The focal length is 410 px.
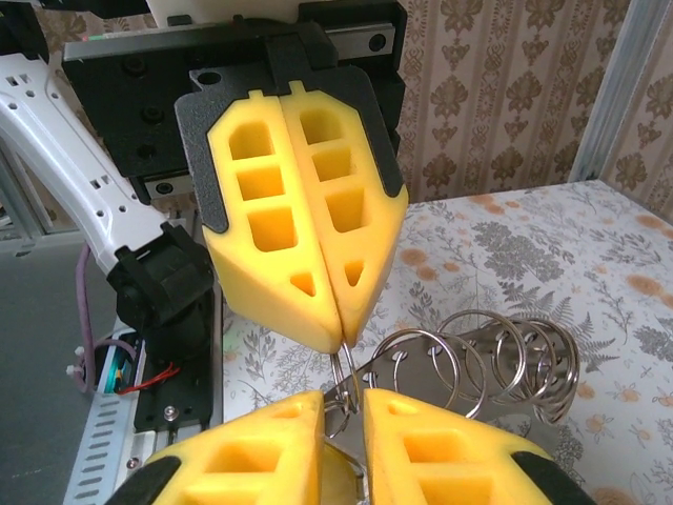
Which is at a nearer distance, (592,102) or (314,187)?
(314,187)

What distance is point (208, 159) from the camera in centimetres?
9.7

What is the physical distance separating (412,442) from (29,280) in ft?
2.198

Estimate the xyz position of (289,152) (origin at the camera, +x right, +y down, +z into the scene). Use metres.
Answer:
(-0.012, -0.024, 0.100)

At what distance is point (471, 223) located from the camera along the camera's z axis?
0.666 metres

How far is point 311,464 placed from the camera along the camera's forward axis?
6.5 centimetres

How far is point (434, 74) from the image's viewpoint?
671 millimetres

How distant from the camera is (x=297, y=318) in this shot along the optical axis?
9.5cm

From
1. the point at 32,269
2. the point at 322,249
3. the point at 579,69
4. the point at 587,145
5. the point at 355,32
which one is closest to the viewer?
the point at 322,249

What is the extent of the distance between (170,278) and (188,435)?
150 mm

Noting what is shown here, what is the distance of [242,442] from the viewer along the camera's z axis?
7.0 centimetres

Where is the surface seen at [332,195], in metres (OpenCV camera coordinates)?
(-0.002, -0.014, 0.100)

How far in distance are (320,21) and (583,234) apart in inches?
25.09

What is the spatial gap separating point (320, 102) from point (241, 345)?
407 millimetres

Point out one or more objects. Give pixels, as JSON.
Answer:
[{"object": "keyring", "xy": [355, 382]}, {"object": "keys", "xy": [494, 358]}]

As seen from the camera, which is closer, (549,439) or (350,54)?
(350,54)

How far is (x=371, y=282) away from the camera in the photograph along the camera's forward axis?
0.095 metres

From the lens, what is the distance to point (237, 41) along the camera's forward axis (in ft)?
0.372
